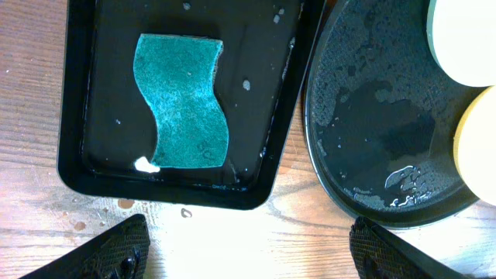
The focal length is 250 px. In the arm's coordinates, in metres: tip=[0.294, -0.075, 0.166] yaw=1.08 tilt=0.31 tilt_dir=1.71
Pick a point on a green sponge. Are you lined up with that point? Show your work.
Green sponge: pixel (174, 58)
Where the gripper would land: (205, 128)
Error right in the image ≈ -0.026 m
Error up in the image ≈ 0.067 m
Image right, in the arm's axes = (cos(yaw), sin(yaw)) = (cos(1.08), sin(1.08)) = (0.471, 0.882)
Image up, in the arm's axes = (-sin(yaw), cos(yaw)) = (-0.882, 0.471)
Move = error right · image right + error up · image up = -0.026 · (0.471, 0.882) + 0.067 · (-0.882, 0.471) = (-0.071, 0.009) m
New position = tip + move = (0.294, -0.075) + (-0.071, 0.009) = (0.223, -0.066) m
Length of the move = √((-0.071)² + 0.009²) = 0.072 m
Lined up (within 0.02 m)? 0.072 ≥ 0.02, so no
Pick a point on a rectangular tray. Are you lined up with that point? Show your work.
Rectangular tray: pixel (107, 122)
Where the gripper would land: (205, 128)
Error right in the image ≈ -0.089 m
Error up in the image ≈ 0.010 m
Image right, in the arm's axes = (cos(yaw), sin(yaw)) = (cos(1.08), sin(1.08)) = (0.471, 0.882)
Image up, in the arm's axes = (-sin(yaw), cos(yaw)) = (-0.882, 0.471)
Move = error right · image right + error up · image up = -0.089 · (0.471, 0.882) + 0.010 · (-0.882, 0.471) = (-0.051, -0.074) m
New position = tip + move = (0.294, -0.075) + (-0.051, -0.074) = (0.243, -0.149) m
Length of the move = √((-0.051)² + (-0.074)²) = 0.090 m
Lined up (within 0.02 m)? 0.090 ≥ 0.02, so no
